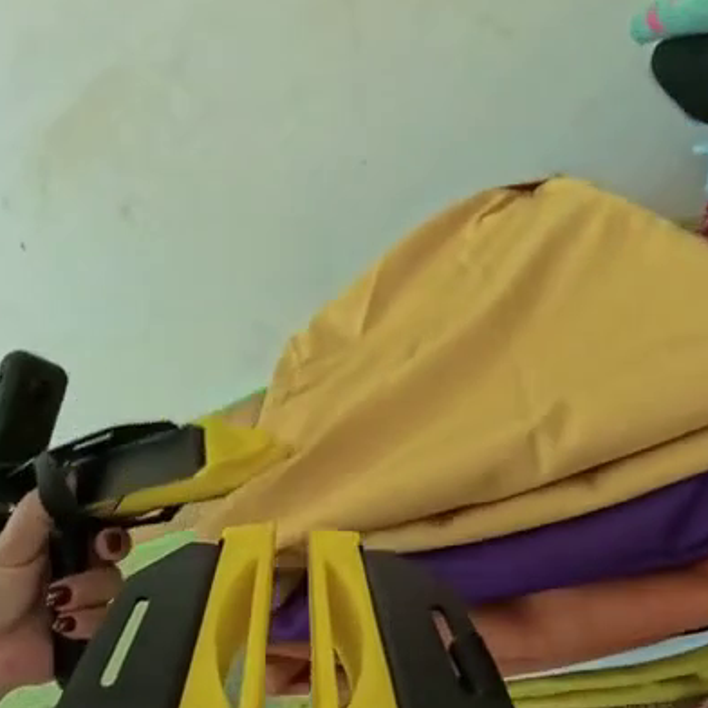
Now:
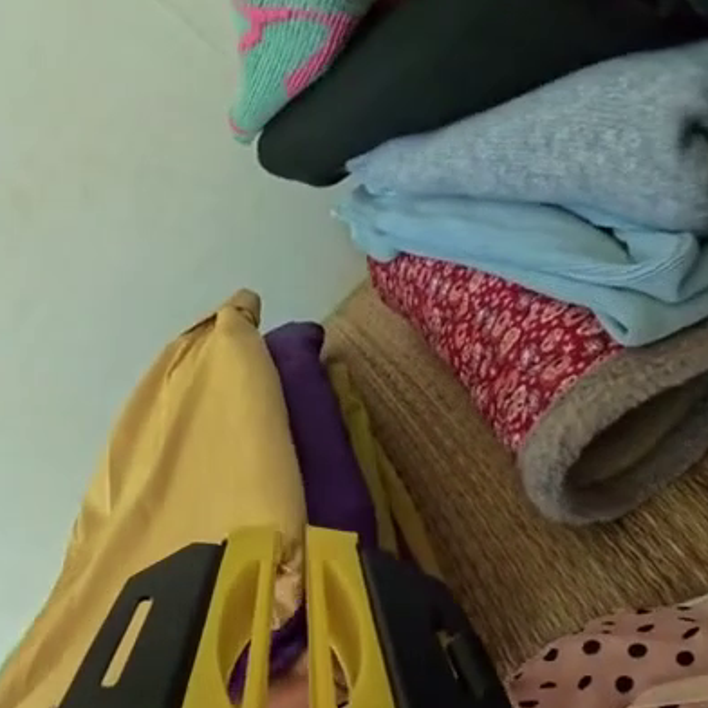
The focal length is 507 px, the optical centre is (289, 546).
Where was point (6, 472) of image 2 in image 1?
[186, 269]
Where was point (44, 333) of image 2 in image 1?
[305, 132]
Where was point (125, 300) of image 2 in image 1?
[409, 136]
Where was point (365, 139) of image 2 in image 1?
out of view
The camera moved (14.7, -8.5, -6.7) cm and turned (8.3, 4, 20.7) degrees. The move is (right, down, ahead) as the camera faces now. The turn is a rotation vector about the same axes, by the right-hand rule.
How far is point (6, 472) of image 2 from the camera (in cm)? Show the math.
In image 1: (186, 269)
Lens distortion: too large to triangulate
Estimated depth ≈ 69.9 cm
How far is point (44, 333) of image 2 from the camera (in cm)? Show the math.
In image 1: (305, 132)
Lens distortion: too large to triangulate
Estimated depth ≈ 56.9 cm
